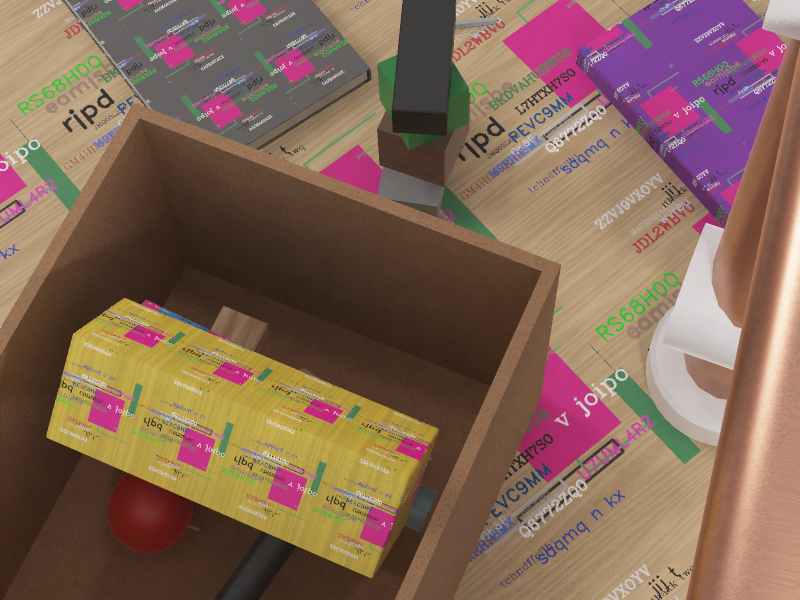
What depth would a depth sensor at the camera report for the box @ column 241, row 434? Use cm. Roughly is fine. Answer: 94
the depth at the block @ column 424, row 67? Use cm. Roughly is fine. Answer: 115
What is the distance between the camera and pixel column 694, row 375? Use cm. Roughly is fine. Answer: 117
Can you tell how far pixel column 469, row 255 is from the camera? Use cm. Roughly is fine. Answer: 103
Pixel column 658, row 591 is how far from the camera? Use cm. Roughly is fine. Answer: 115
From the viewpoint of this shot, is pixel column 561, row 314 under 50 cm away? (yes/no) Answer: no
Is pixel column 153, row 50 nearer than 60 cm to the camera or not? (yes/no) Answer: no
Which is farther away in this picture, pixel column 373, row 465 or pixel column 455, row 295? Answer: pixel column 455, row 295
